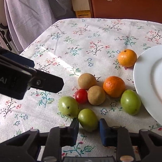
The estimated width of the cherry tomato @ (81, 96) is 2cm.
